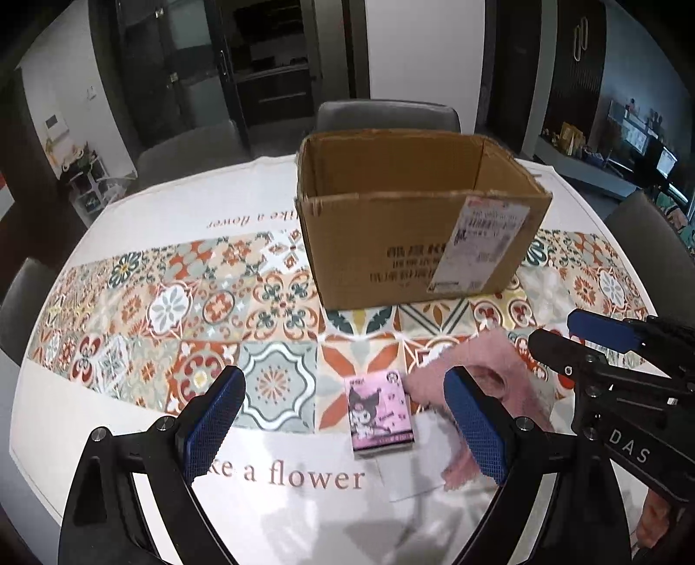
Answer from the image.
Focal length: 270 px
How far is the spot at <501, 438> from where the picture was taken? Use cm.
Approximately 6.3 cm
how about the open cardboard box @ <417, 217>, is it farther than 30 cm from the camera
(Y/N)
N
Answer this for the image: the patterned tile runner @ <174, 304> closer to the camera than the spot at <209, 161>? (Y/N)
Y
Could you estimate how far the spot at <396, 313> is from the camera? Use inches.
Approximately 11.8 in
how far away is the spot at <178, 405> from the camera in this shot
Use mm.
Approximately 246 mm
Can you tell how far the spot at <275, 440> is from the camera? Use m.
Approximately 0.225 m
